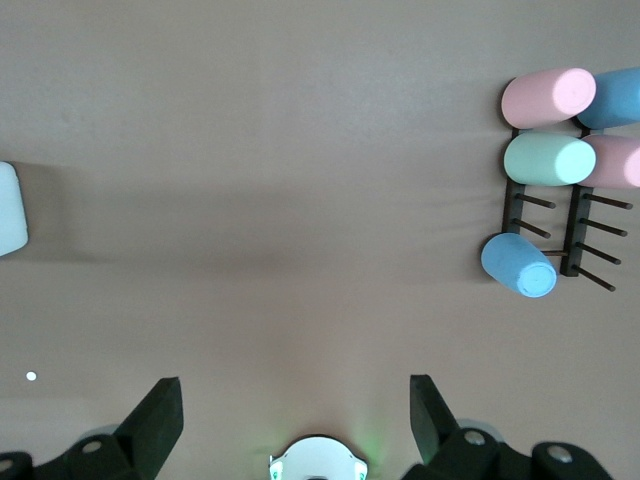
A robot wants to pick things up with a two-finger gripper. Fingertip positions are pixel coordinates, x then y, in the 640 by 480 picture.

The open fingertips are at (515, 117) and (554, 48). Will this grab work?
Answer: No

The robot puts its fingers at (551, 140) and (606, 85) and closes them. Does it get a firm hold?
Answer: No

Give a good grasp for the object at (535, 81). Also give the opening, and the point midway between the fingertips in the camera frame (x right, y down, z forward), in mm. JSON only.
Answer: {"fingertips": [[552, 129], [553, 60]], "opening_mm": 81, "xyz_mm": [289, -183, 480]}

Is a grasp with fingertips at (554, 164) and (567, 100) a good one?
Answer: No

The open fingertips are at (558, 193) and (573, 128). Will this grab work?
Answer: Yes

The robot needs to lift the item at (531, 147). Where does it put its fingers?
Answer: [[529, 207], [551, 198]]

